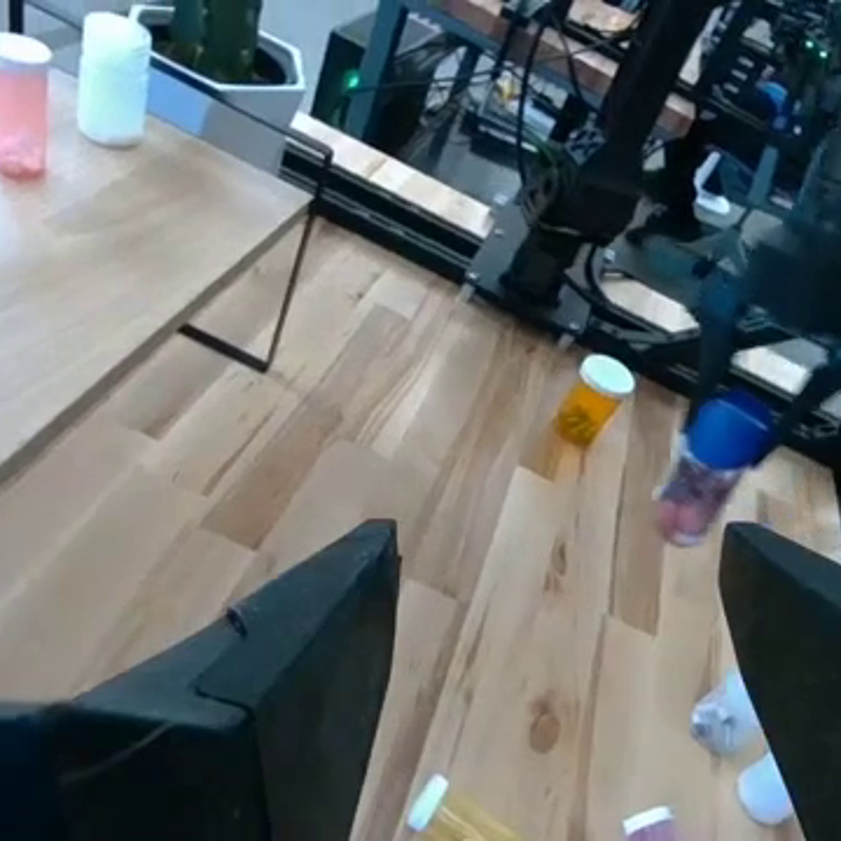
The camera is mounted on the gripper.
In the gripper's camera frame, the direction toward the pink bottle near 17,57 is up.
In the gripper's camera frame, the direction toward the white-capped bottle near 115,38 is up.
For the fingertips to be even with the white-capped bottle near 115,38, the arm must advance 34.3 centimeters.
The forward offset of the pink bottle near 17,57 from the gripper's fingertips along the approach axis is 27.8 centimeters.
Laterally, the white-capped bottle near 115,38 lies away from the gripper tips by 21.7 centimeters to the left.
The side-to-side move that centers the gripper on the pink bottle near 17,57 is 23.3 centimeters to the left.
